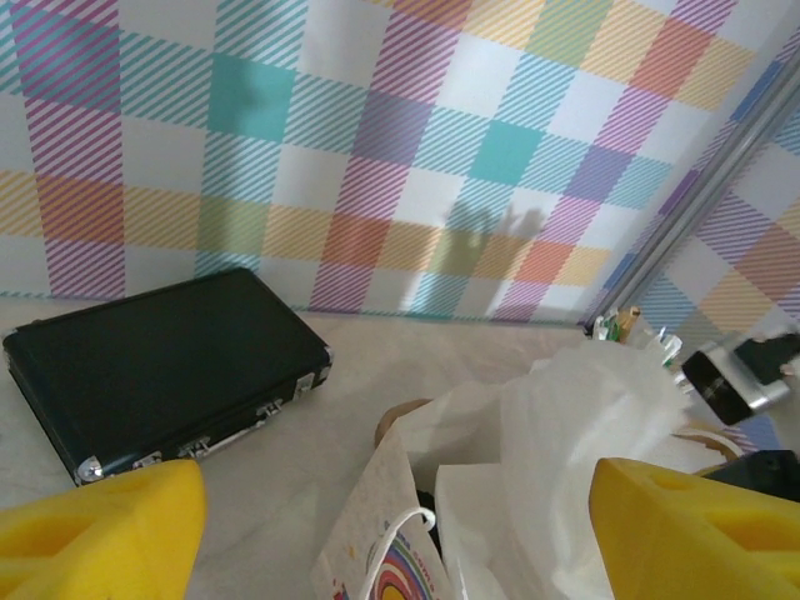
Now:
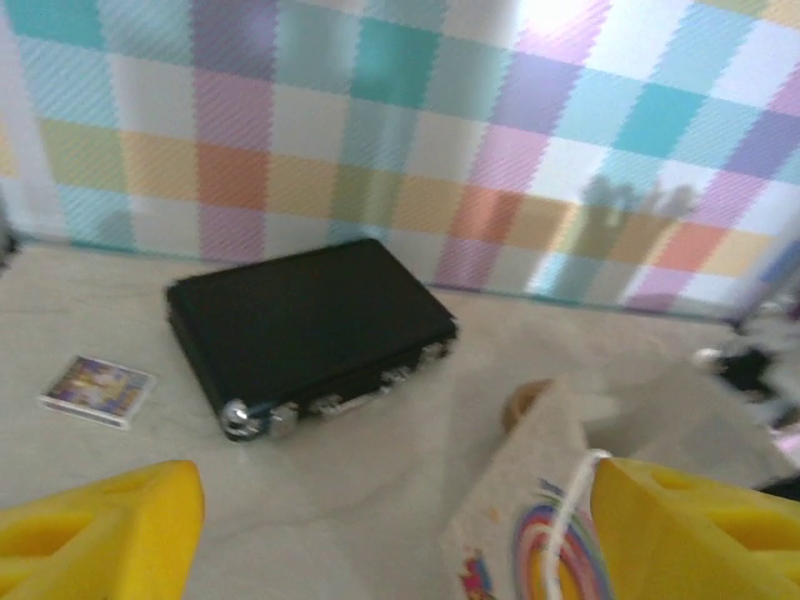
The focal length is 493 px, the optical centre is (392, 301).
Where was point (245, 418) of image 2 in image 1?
[103, 475]
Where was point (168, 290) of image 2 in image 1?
[4, 339]
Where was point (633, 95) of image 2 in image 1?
[481, 130]
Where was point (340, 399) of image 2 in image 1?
[210, 440]
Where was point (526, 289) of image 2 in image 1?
[401, 308]
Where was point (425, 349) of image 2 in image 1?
[299, 380]
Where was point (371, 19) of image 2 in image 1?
[222, 54]
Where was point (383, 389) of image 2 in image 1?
[257, 423]
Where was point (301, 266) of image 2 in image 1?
[165, 303]
